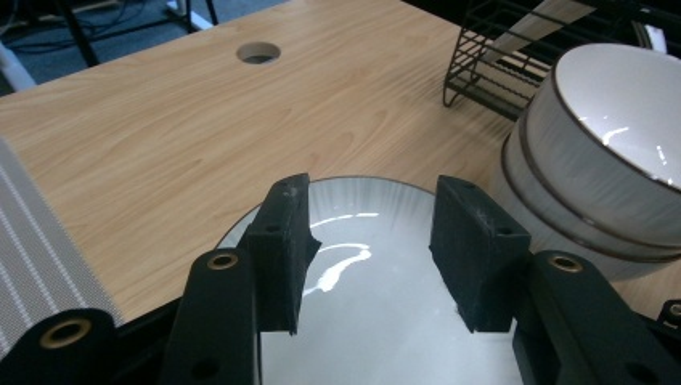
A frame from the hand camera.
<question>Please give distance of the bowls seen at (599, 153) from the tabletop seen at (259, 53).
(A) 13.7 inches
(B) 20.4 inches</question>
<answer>(A)</answer>
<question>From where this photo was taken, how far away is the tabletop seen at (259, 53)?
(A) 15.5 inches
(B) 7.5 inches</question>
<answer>(A)</answer>
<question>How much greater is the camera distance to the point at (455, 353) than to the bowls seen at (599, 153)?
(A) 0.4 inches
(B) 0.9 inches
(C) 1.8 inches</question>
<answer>(C)</answer>
